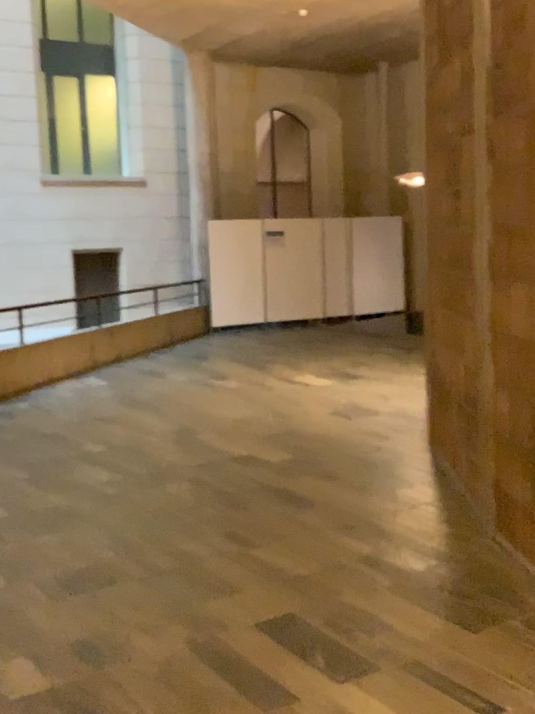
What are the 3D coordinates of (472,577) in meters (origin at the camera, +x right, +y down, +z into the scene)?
(0.92, 0.99, 3.96)

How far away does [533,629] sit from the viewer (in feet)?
11.2

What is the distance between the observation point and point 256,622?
3589 mm

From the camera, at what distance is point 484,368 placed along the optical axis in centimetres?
446

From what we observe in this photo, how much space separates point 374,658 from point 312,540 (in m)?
1.26

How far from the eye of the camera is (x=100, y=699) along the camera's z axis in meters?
3.04

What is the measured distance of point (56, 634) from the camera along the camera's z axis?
355cm

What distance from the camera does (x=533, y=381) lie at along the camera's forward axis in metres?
3.79

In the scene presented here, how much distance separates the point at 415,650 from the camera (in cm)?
330

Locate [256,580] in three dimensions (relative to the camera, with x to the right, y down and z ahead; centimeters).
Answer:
(-5, 101, 401)

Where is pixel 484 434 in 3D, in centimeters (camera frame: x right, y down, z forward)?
(111, 40, 450)

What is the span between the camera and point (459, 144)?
452 cm

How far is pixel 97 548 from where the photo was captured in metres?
4.50
